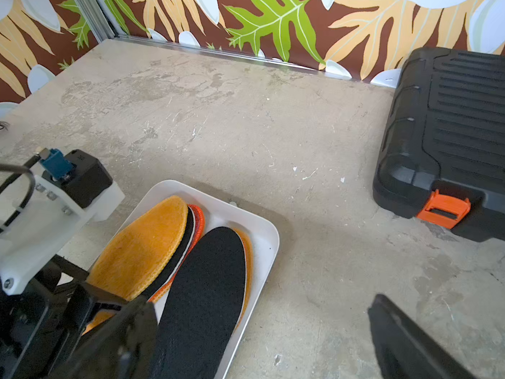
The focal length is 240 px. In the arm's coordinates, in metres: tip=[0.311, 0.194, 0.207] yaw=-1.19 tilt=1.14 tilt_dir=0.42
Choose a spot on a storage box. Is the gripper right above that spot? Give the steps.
Storage box: at (262, 240)
Where the gripper would land: (276, 352)
Error right in the picture ≈ -0.013 m
Error up in the picture ≈ 0.111 m
Picture right, in the arm's axes = (cos(yaw), sin(yaw)) = (cos(-1.19), sin(-1.19)) = (0.372, -0.928)
Picture up, in the arm's axes = (-sin(yaw), cos(yaw)) = (0.928, 0.372)
Move = error right × picture right + error up × picture up = -0.013 × (0.372, -0.928) + 0.111 × (0.928, 0.372) = (0.098, 0.053) m
Goal = tip + move = (0.311, 0.194) + (0.098, 0.053) = (0.409, 0.247) m
Distance to move = √(0.098² + 0.053²) = 0.111 m
Lined up (within 0.02 m)? 0.111 ≥ 0.02, so no
